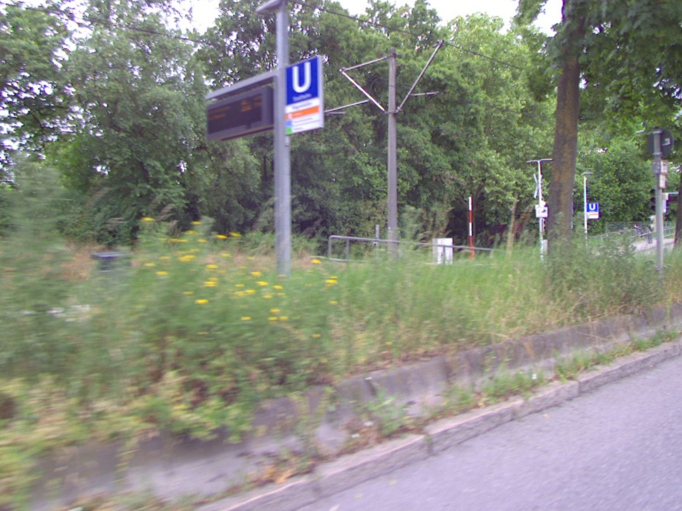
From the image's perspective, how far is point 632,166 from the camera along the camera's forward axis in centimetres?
4769

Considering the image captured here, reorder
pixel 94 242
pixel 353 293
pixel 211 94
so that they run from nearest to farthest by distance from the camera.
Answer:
1. pixel 353 293
2. pixel 211 94
3. pixel 94 242

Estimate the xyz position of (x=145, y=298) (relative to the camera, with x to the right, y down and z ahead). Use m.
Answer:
(-5.57, 1.17, 16.73)

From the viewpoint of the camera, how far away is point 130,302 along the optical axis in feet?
53.2

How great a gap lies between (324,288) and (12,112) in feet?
54.7

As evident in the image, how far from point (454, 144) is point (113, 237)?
75.3ft

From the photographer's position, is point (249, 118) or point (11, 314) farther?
point (249, 118)

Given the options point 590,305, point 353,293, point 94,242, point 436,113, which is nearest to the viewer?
point 353,293

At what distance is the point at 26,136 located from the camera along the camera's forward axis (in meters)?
23.1

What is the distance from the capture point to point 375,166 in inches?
1190

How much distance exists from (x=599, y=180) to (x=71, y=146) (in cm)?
3860

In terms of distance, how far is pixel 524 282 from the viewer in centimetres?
666

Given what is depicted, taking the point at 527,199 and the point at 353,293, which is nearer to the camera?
the point at 353,293

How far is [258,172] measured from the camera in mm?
27734

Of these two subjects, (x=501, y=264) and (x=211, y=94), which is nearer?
(x=501, y=264)

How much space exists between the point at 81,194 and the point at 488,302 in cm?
1791

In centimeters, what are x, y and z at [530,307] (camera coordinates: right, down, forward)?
(196, 51, 642)

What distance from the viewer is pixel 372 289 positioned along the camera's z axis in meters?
5.04

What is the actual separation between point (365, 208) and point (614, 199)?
87.9ft

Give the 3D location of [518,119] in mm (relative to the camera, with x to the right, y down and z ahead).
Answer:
(13930, -10329, 47516)

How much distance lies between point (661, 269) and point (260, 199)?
18429mm

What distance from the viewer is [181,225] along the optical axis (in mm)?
25559

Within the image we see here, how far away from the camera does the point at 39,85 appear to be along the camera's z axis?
20387mm
